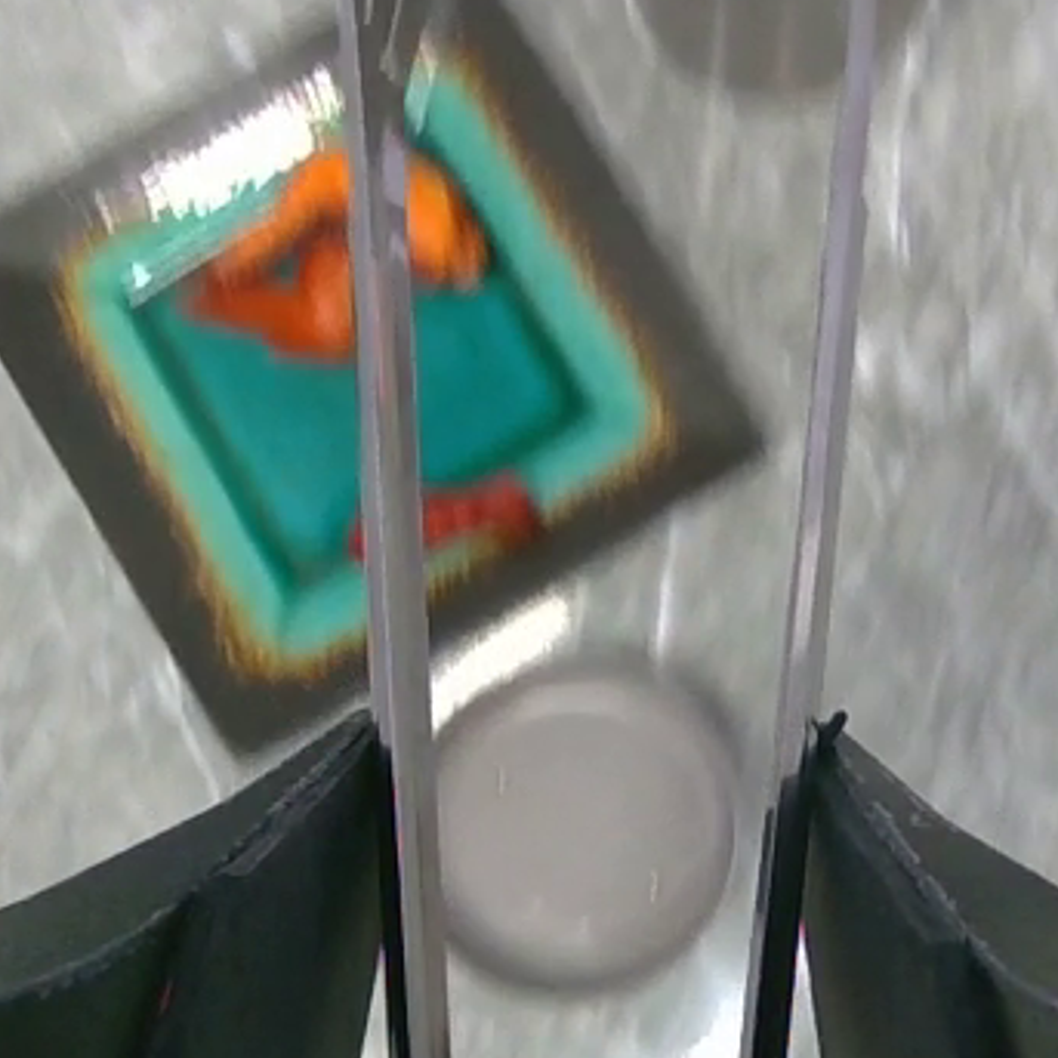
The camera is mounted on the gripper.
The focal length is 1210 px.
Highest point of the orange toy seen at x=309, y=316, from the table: 2.6 centimeters.
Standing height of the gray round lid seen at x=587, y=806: 2.0 centimeters.
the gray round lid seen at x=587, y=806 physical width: 9.9 centimeters.
